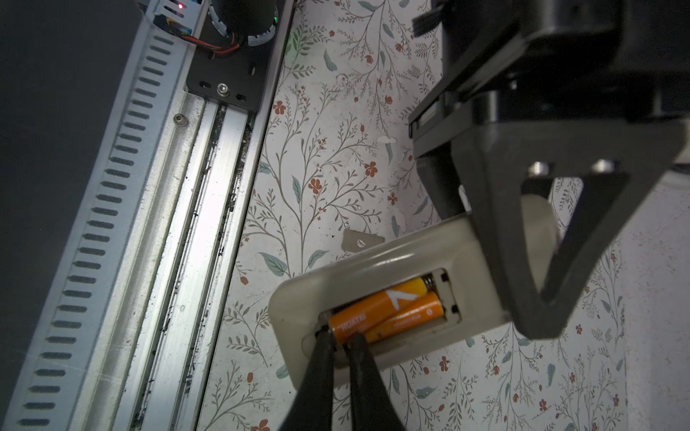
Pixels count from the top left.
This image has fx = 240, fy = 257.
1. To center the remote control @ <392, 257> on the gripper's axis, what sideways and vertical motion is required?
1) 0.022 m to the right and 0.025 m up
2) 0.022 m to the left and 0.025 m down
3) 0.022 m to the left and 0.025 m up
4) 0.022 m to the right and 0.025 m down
1
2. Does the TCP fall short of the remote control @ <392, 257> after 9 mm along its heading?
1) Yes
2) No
1
